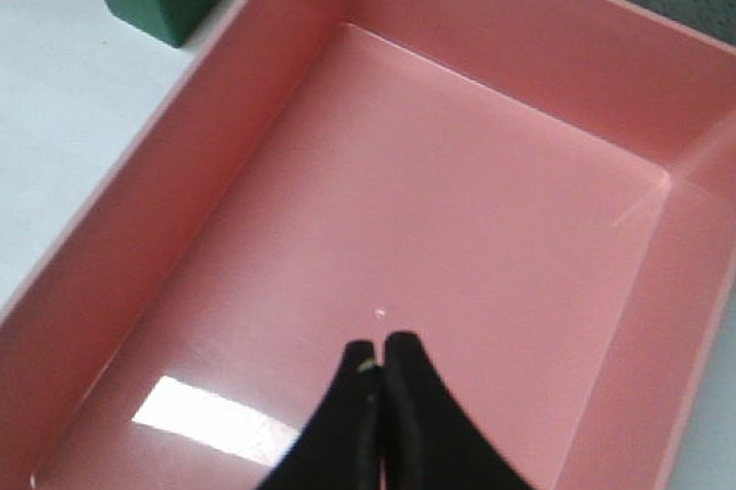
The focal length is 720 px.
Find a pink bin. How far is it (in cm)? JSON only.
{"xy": [426, 133], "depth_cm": 41.2}
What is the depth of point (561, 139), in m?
0.42
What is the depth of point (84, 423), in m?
0.34
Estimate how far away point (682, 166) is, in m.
0.40
